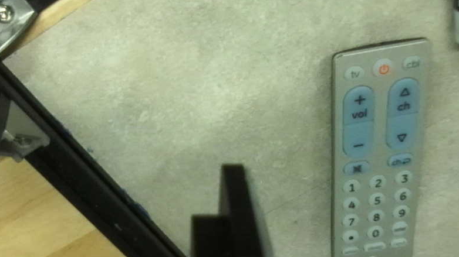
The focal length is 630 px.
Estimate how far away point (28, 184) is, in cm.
35.2
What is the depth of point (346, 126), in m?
0.323
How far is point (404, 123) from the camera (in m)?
0.324
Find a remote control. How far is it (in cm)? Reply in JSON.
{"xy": [379, 70], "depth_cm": 30.8}
